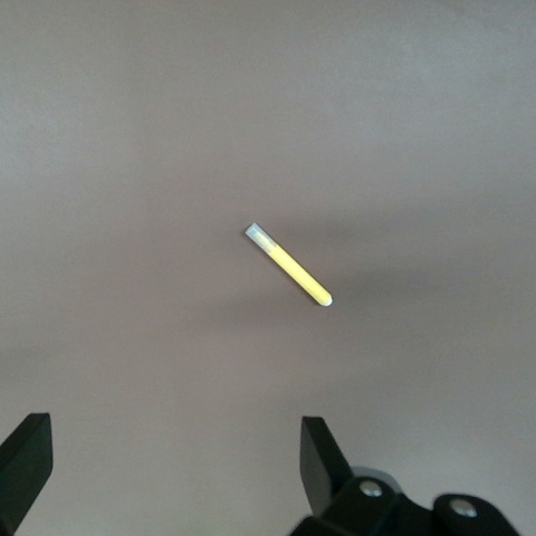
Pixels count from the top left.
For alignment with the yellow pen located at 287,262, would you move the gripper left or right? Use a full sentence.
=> To center on the yellow pen located at 287,262, the arm must translate right.
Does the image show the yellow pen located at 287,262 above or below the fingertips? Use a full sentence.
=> In the image, the yellow pen located at 287,262 is above the fingertips.
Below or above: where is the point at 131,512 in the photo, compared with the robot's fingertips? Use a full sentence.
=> In the photo, the point at 131,512 is below the robot's fingertips.
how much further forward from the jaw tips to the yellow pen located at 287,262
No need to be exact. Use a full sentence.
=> Along the tool axis, the yellow pen located at 287,262 sits beyond the tool tip by 33 cm.
